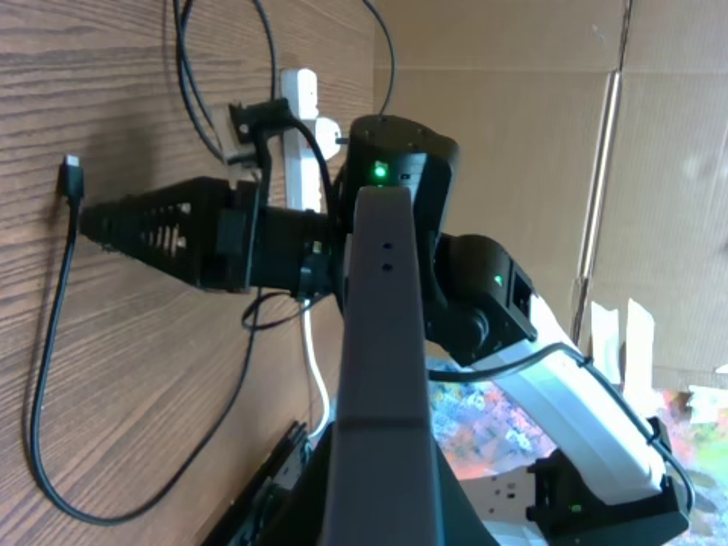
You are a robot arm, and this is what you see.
(1) Would you say the spot at pixel x=584, y=251 or the spot at pixel x=404, y=123 is farther from the camera?
Solution: spot at pixel x=584, y=251
(2) What's the distance to the spot at pixel x=611, y=241 from the camera position, in centimeters? Roughly is fine. Leave out the unit.
Solution: 92
(3) What's the range from the camera to the spot at pixel x=334, y=357, in centimeters? Roughly is fine. Leave out the unit.
Solution: 89
